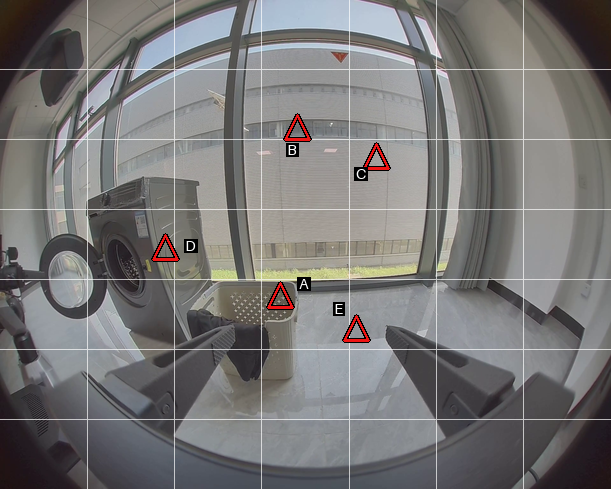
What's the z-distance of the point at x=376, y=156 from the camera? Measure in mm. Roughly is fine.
Its depth is about 1043 mm.
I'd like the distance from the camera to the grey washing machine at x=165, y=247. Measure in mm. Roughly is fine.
The camera is 589 mm from the grey washing machine at x=165, y=247.
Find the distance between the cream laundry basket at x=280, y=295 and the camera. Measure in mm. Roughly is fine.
The cream laundry basket at x=280, y=295 sits about 707 mm away.
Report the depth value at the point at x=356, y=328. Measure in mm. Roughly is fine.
Estimated at 856 mm.
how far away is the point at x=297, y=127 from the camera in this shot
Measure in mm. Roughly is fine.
It's 971 mm away.
